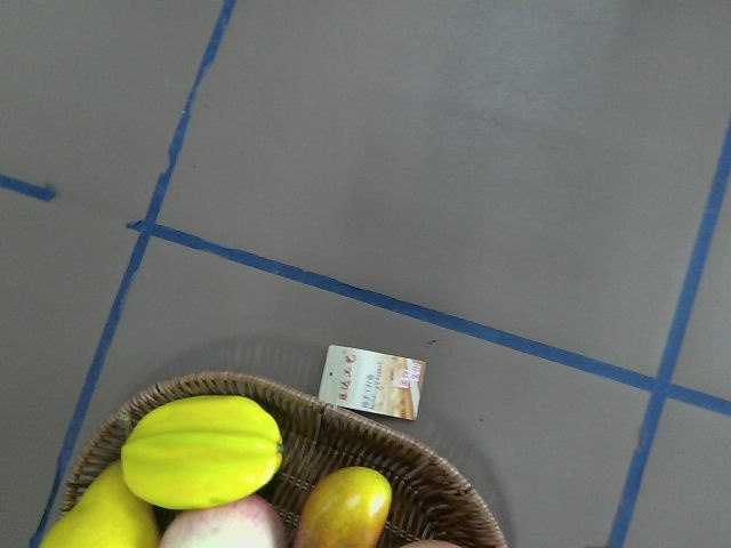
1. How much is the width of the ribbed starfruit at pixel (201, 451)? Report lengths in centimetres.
about 7.0cm
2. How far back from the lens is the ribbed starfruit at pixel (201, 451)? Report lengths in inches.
about 12.8in
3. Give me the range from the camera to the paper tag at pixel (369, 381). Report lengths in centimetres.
about 37.9cm
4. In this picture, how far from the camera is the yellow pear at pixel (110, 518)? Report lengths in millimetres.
about 327mm
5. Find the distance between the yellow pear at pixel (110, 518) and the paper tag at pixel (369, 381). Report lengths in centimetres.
about 18.5cm
